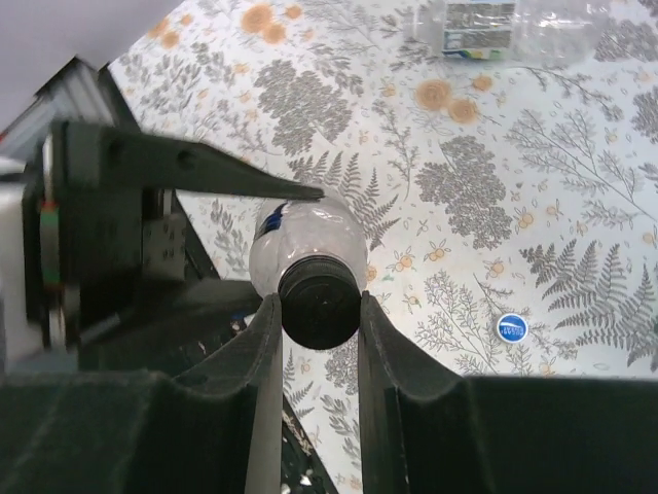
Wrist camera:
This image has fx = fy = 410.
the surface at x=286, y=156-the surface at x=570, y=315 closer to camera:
the surface at x=570, y=315
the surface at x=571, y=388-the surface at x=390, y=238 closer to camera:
the surface at x=571, y=388
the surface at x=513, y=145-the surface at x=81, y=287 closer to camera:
the surface at x=81, y=287
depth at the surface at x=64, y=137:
13.4 cm
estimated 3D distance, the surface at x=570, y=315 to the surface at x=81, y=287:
41.0 cm
